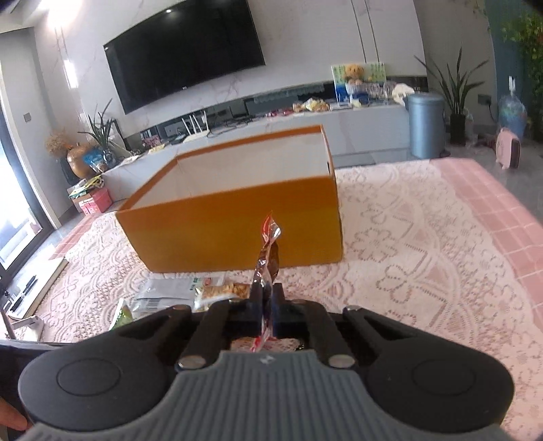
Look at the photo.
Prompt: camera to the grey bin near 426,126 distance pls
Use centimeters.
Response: 119.1 centimeters

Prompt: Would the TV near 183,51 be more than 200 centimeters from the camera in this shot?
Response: no

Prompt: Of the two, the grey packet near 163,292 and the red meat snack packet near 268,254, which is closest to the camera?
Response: the red meat snack packet

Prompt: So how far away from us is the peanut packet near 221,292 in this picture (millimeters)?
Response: 237 millimeters

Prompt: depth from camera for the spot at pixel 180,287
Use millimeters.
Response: 312 millimeters

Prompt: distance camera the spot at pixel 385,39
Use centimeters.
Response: 126.9 centimeters

